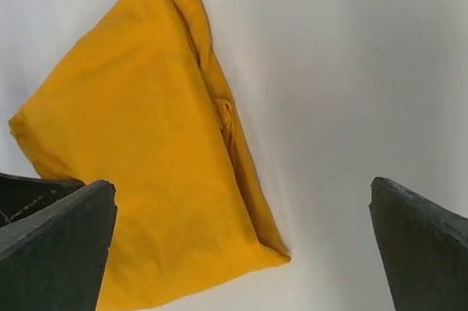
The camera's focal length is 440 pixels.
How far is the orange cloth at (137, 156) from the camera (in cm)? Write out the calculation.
True size ≈ 22.8 cm
Opposite edges: (93, 28), (185, 295)
Size in pixels = √((185 − 93)² + (295 − 28)²) = 282 px
Distance = focal length × true size / size in pixels = 440 × 22.8 / 282 = 35.6 cm
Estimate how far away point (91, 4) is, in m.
0.398
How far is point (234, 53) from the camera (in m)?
0.318
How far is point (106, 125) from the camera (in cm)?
36.8
